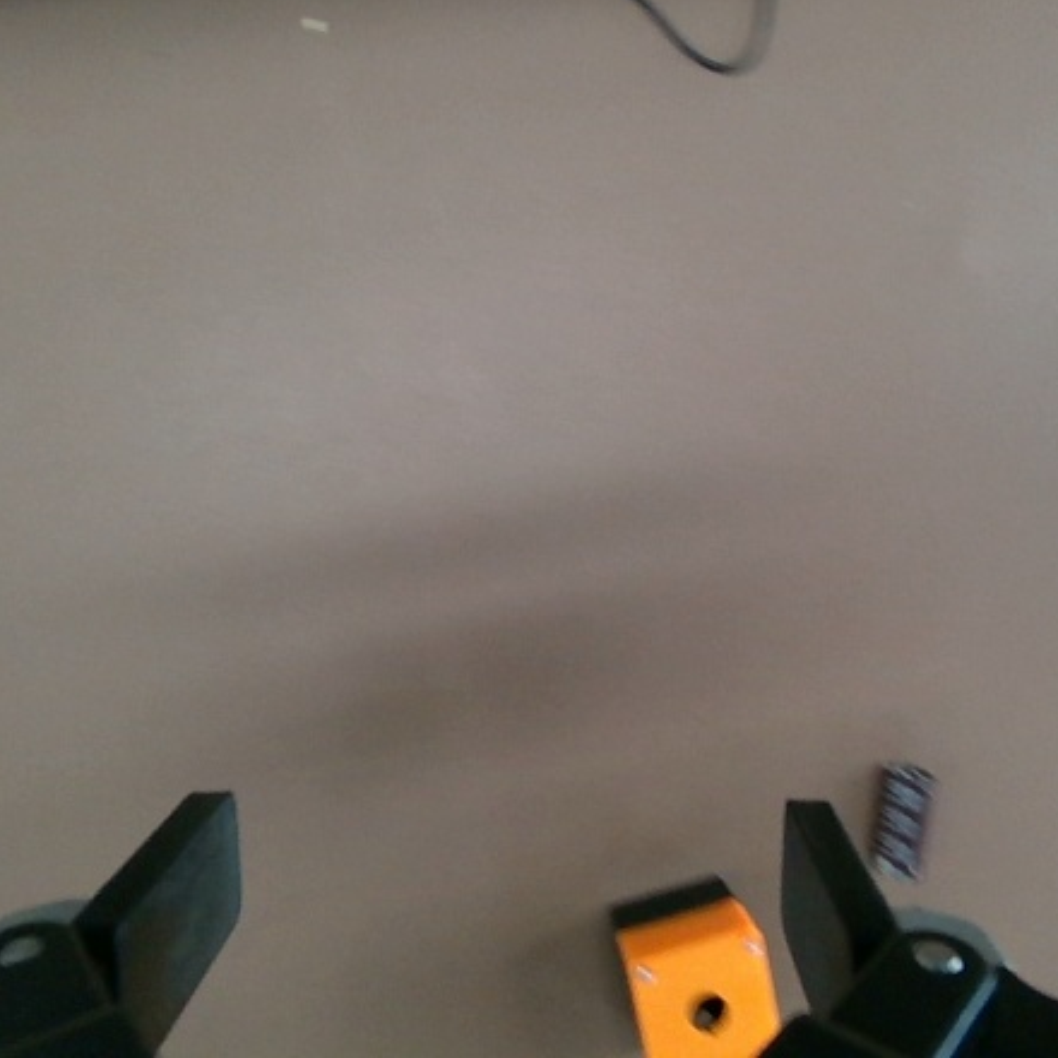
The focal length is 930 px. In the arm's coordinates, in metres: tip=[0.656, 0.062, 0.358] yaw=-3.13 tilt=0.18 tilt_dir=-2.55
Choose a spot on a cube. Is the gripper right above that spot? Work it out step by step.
Cube: pixel (693, 999)
Going straight down, the gripper lands at: (461, 580)
Gap right in the image: about 0.116 m
Gap up in the image: about -0.220 m
Image right, in the arm's axes = (cos(yaw), sin(yaw)) = (cos(-3.13), sin(-3.13)) = (-1.000, -0.012)
Image up, in the arm's axes = (-sin(yaw), cos(yaw)) = (0.012, -1.000)
Move = gap right * image right + gap up * image up = 0.116 * (-1.000, -0.012) + (-0.220) * (0.012, -1.000) = (-0.119, 0.219) m
New position = tip + move = (0.656, 0.062) + (-0.119, 0.219) = (0.537, 0.281) m
Distance to move = sqrt((-0.119)^2 + 0.219^2) = 0.249 m
Lined up (within 0.02 m)? 0.249 >= 0.02, so no
